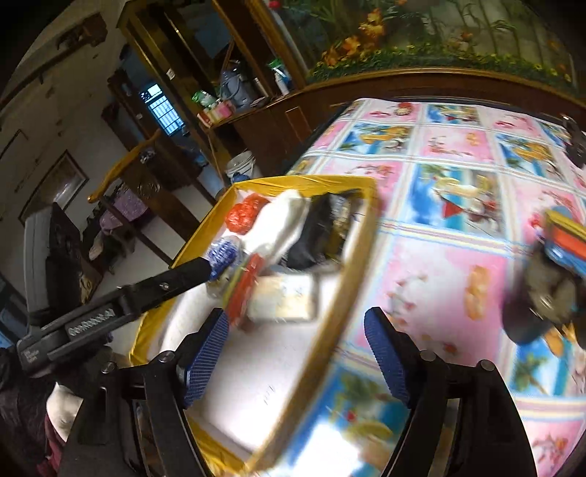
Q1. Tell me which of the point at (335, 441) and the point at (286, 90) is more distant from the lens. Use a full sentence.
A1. Comparing how far the point at (335, 441) and the point at (286, 90) are from the camera, the farther is the point at (286, 90).

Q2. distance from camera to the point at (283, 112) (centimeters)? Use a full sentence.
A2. The point at (283, 112) is at a depth of 123.7 centimeters.

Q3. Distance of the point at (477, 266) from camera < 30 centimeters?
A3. yes

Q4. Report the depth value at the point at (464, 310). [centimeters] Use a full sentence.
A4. The point at (464, 310) is at a depth of 12.3 centimeters.

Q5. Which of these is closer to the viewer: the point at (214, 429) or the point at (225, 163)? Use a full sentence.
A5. Of the point at (225, 163) and the point at (214, 429), the one nearer the lens is the point at (214, 429).

